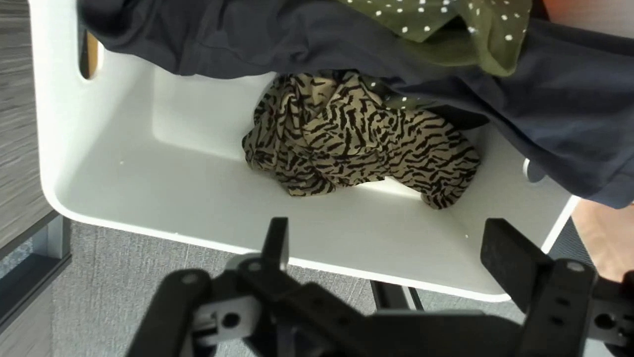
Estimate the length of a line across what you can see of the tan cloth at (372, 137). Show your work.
Actual size ~ 22.7 cm
Edge pixels: (252, 127), (474, 147)
Size in pixels = sqrt((474 - 252)**2 + (147 - 127)**2) = 223 px
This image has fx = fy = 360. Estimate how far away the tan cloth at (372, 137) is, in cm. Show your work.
Depth = focal length * actual size / size in pixels = 360 * 22.7 / 223 = 36.6 cm
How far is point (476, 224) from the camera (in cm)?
35.9
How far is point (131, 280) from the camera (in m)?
1.349
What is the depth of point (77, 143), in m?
0.315
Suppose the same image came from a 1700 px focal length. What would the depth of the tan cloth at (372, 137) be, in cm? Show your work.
Depth = focal length * actual size / size in pixels = 1700 * 22.7 / 223 = 173.0 cm
